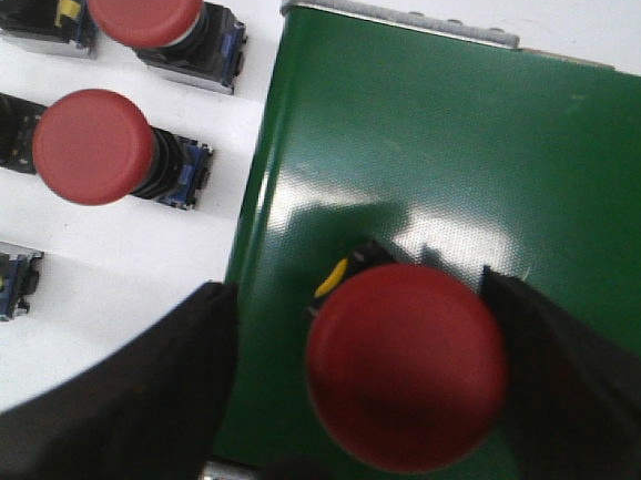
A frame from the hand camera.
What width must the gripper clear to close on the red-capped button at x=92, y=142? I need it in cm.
Somewhere near 3.7 cm.
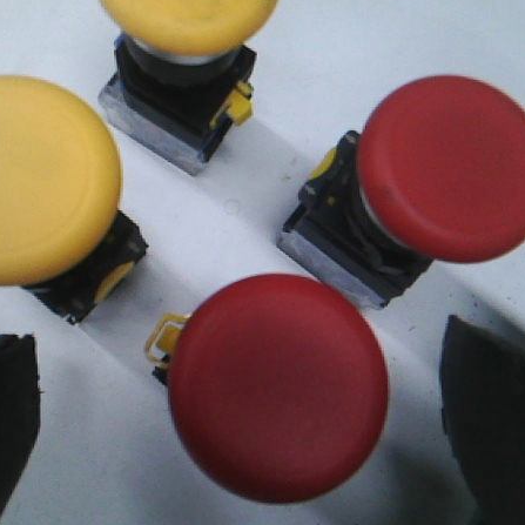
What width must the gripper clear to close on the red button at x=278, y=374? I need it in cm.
Somewhere near 3.7 cm.
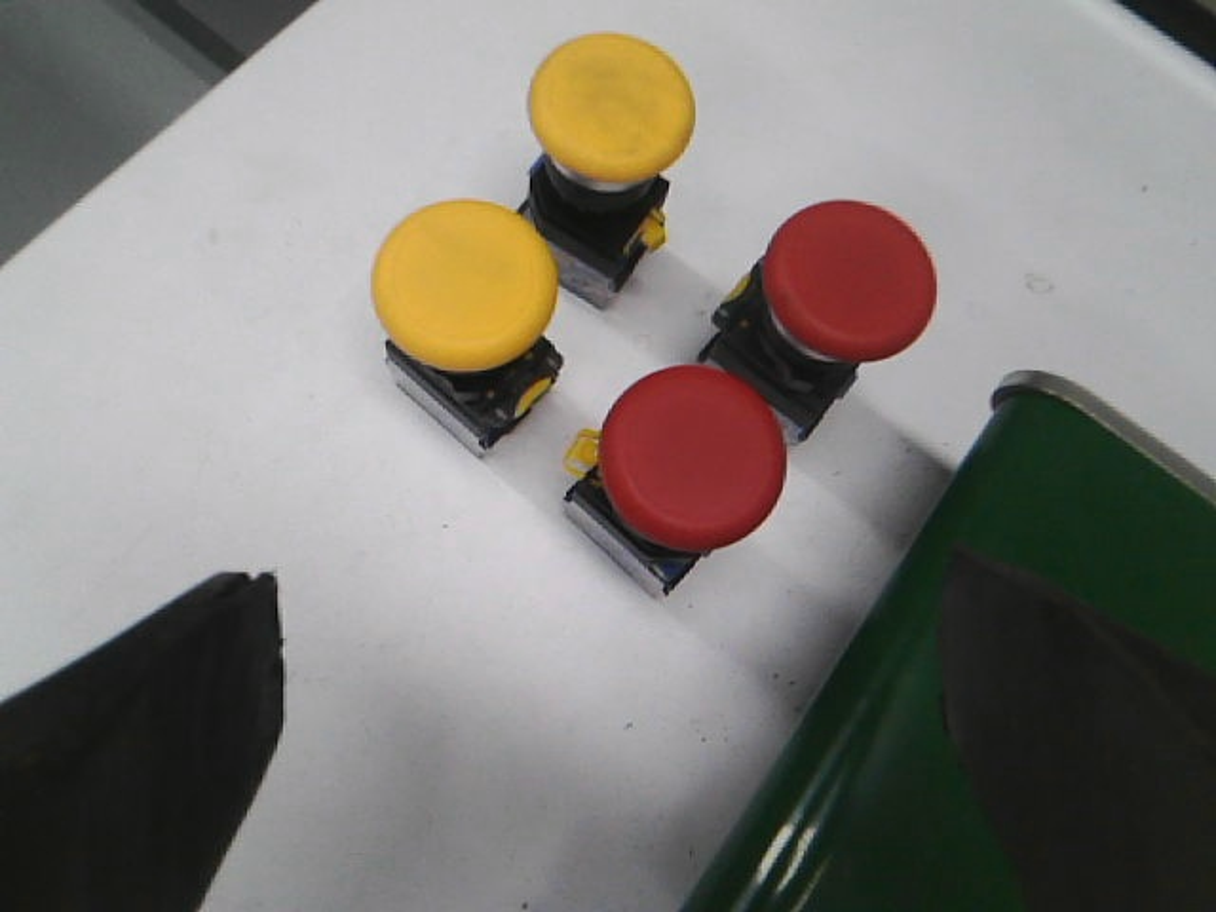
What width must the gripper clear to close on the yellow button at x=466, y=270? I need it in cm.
Somewhere near 3.7 cm.
